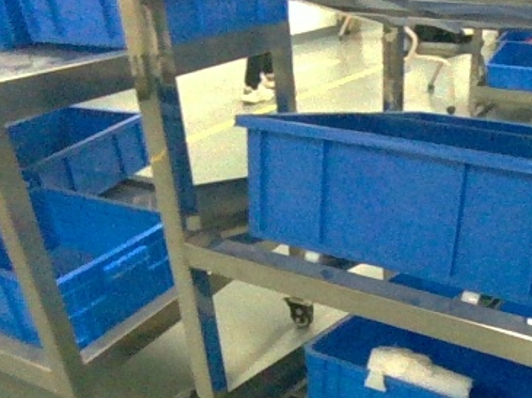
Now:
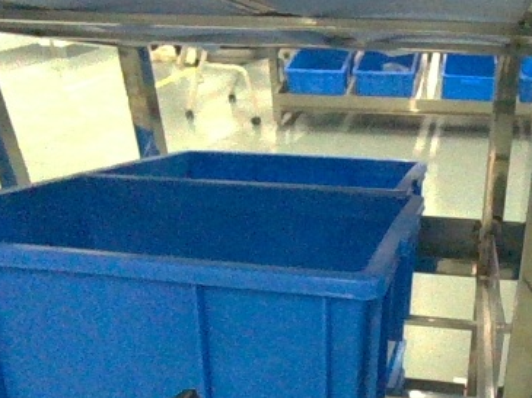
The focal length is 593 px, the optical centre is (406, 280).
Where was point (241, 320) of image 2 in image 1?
[489, 190]
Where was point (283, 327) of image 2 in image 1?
[517, 198]
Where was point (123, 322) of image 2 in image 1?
[411, 186]
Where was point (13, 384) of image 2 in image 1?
[330, 224]
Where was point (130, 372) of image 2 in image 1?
[407, 221]
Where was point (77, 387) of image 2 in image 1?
[370, 229]
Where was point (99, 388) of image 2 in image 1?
[384, 231]
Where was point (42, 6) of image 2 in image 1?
out of view
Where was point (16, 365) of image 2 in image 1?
[335, 210]
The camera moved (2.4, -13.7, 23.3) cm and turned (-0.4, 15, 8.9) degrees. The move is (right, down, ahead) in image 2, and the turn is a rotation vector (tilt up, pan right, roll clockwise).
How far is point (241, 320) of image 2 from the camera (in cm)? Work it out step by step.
Same point in image 1: (489, 190)
Lens distortion: small
Without the rotation = (489, 190) rotated by (0.4, -15, -8.9) degrees = (318, 186)
Disparity in y = 186 − 320 = -134 px
Pixels from centre = 186 − 280 = -94 px
Depth = (focal length × move down − pixels from centre × move ahead) ÷ disparity = (593 × (-13.7) − (-94) × 23.3) ÷ (-134) = (-8124.1 − (-2190.2)) ÷ (-134) = -5933.9 ÷ (-134) = 44.3 cm
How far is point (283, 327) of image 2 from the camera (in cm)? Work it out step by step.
Same point in image 1: (517, 198)
Lens distortion: small
Without the rotation = (517, 198) rotated by (0.4, -15, -8.9) degrees = (347, 191)
Disparity in y = 191 − 327 = -136 px
Pixels from centre = 191 − 280 = -89 px
Depth = (focal length × move down − pixels from centre × move ahead) ÷ disparity = (593 × (-13.7) − (-89) × 23.3) ÷ (-136) = (-8124.1 − (-2073.7)) ÷ (-136) = -6050.4 ÷ (-136) = 44.5 cm
